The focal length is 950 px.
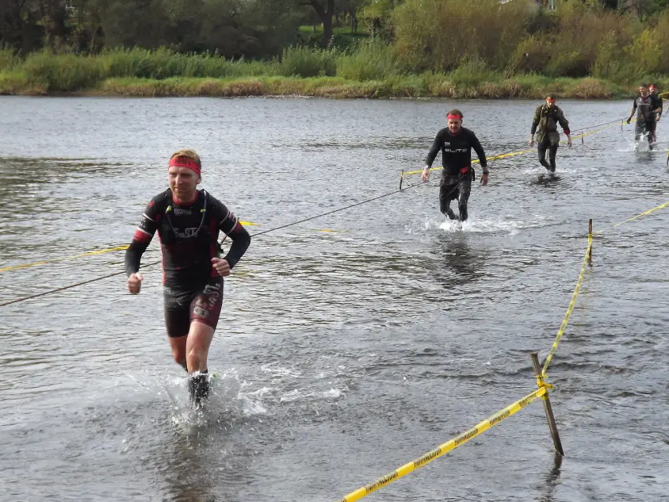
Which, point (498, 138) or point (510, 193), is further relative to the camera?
point (498, 138)

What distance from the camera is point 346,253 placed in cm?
1309

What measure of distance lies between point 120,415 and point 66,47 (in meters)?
71.5

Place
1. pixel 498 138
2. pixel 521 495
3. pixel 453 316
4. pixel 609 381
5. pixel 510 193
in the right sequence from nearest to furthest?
pixel 521 495 → pixel 609 381 → pixel 453 316 → pixel 510 193 → pixel 498 138

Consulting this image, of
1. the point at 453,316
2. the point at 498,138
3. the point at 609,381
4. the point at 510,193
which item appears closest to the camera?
the point at 609,381

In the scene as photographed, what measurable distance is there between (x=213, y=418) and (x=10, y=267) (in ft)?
20.1

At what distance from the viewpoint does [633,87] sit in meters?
58.7

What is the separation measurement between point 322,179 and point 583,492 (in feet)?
53.5

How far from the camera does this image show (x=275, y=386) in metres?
7.71

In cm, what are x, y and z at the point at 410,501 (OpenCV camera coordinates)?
(46, 154, 580)

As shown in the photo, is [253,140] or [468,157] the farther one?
[253,140]

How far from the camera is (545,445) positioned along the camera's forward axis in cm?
655

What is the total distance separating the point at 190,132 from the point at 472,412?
30.2 m

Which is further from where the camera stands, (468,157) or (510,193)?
(510,193)

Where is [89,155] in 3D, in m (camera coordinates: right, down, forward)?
(-7.24, -2.82, 28.04)

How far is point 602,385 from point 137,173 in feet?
56.6

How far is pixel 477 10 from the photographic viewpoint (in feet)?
207

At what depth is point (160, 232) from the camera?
22.2 feet

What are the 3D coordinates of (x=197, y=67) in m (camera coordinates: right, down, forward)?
(-9.69, -13.03, 67.07)

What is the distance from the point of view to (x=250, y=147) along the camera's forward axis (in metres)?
30.8

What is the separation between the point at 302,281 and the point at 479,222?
4.85m

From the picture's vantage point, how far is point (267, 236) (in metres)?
14.5

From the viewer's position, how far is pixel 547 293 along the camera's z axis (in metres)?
10.7
